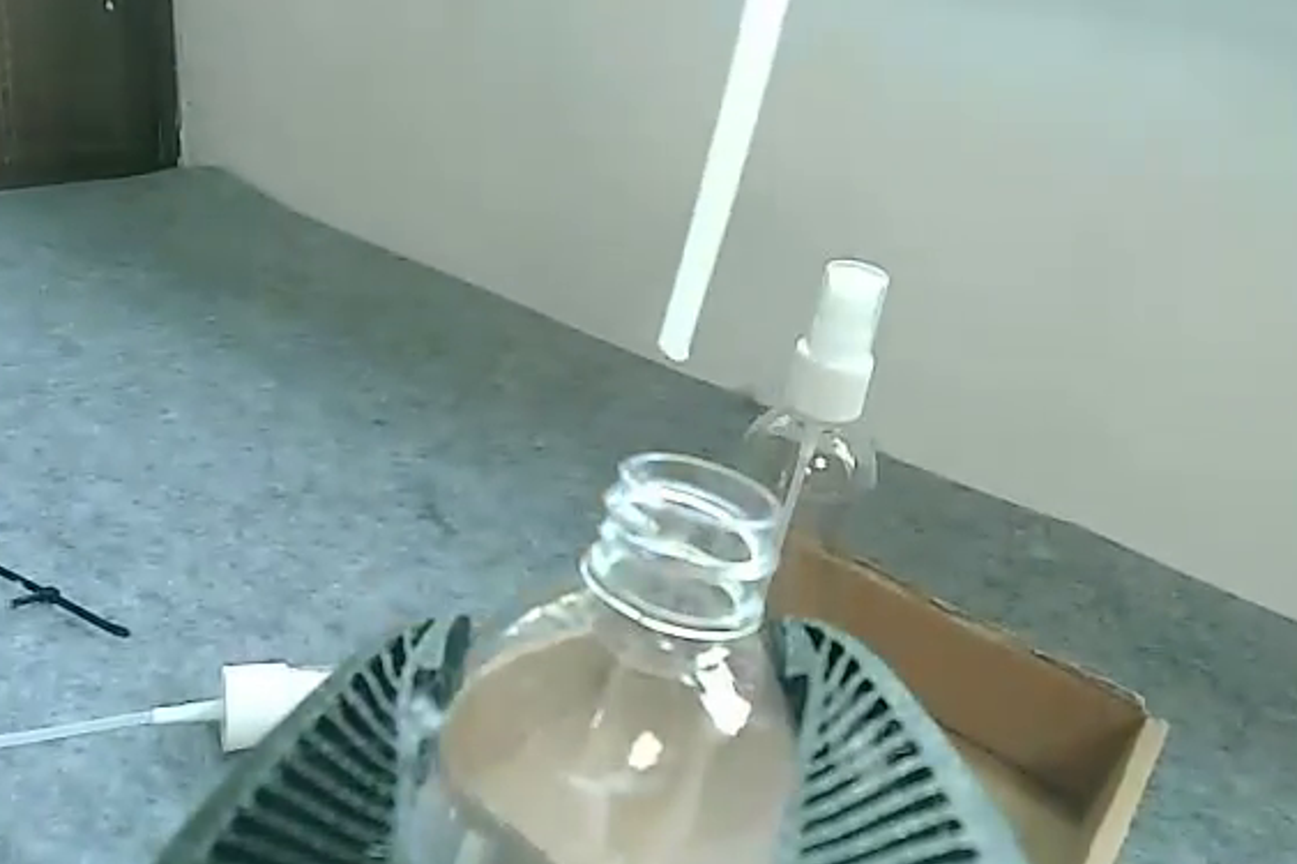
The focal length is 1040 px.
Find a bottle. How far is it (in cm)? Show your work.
Position in the image: (607, 807)
Edge pixels: (445, 720), (789, 720)
Size in pixels = 789 - 445 = 344 px
Actual size: about 3.6 cm
Distance from the camera = focal length * actual size / size in pixels = 1040 * 3.6 / 344 = 10.9 cm
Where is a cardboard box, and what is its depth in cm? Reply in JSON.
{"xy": [1060, 743], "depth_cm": 31.0}
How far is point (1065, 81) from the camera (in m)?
0.405
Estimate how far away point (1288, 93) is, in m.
0.366
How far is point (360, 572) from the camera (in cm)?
36.2
